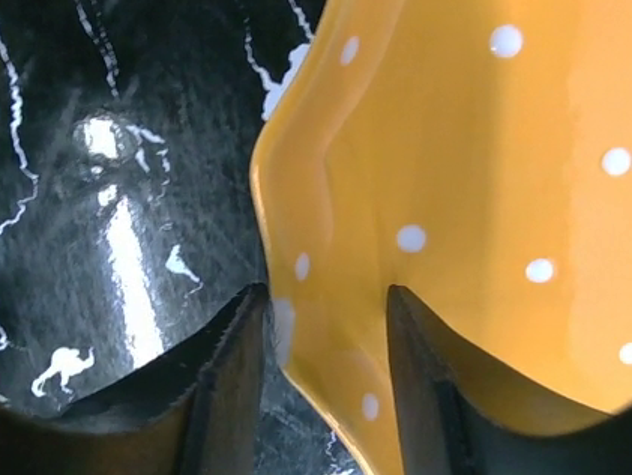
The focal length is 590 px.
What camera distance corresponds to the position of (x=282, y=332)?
13.8 centimetres

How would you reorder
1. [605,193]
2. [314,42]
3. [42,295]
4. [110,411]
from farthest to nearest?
[42,295]
[605,193]
[314,42]
[110,411]

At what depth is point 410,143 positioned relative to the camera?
0.136m

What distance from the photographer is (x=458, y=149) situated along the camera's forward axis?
0.450ft

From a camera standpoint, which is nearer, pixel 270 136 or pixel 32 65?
pixel 270 136

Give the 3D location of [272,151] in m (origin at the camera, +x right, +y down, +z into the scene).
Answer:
(-0.009, -0.018, 0.124)

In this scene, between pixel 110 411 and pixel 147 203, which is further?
pixel 147 203

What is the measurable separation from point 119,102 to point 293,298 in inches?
2.57

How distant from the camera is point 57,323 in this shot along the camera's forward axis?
16.8cm

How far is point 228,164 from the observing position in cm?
15.1

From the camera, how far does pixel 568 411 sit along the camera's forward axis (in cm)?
7.1

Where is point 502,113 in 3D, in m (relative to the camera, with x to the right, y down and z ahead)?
(0.043, -0.029, 0.134)

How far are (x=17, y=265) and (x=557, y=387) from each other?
152 mm

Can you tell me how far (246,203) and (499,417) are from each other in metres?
0.099

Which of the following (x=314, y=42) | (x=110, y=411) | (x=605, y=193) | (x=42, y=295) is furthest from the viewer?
(x=42, y=295)

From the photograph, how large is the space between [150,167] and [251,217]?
29 millimetres

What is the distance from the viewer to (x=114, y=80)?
14.4 centimetres

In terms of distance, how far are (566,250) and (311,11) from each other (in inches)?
3.39

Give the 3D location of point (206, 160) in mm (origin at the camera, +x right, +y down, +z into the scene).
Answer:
(-28, -20, 151)

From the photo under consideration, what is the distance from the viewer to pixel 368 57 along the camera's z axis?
12.6 cm

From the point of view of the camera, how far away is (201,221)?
6.17 inches

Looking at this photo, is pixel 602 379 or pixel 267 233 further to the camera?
pixel 602 379

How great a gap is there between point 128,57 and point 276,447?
0.119m
